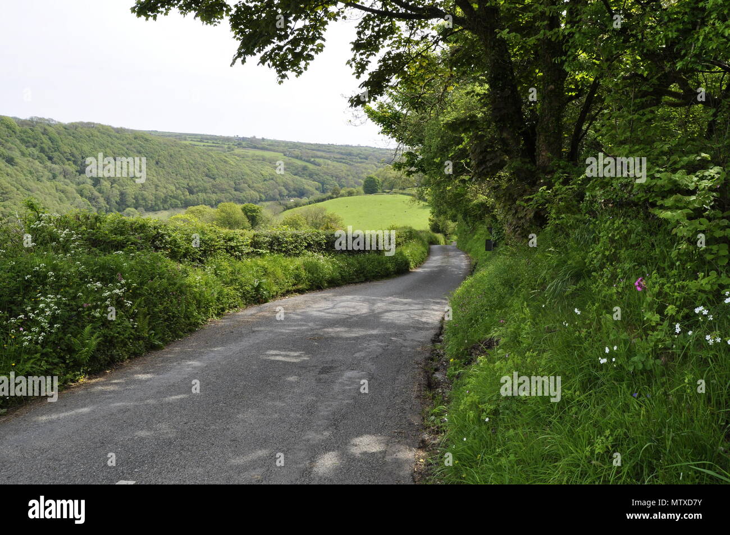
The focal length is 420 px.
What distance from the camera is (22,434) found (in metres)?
4.70

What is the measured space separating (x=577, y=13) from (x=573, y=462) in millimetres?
6801

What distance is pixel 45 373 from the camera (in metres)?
6.02

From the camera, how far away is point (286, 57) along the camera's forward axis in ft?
35.3

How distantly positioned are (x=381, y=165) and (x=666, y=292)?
2268cm

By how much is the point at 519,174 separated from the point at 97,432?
8788 mm

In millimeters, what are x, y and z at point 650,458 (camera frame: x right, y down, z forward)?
(1825, 1220, 2707)

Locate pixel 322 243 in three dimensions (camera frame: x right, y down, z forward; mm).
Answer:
(-2314, -1271, 22812)

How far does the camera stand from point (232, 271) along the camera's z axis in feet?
45.9

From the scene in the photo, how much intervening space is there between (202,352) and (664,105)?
8.88 meters

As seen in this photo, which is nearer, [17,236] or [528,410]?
[528,410]

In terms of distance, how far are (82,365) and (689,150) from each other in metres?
8.52

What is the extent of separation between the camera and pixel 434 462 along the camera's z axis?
4035mm

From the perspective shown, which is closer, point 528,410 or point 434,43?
point 528,410

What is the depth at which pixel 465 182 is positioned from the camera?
1452 cm

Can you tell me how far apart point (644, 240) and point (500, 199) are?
5205 mm

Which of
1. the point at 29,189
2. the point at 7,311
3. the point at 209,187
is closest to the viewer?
the point at 7,311

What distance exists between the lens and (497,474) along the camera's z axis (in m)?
3.29

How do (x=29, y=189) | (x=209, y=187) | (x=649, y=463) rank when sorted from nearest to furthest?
(x=649, y=463) < (x=29, y=189) < (x=209, y=187)

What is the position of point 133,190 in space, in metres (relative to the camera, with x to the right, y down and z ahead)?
(-25.40, -8.44, 46.44)

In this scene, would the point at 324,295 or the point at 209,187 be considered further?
the point at 209,187

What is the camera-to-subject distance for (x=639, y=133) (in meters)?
4.84

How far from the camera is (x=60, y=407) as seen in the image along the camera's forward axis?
216 inches
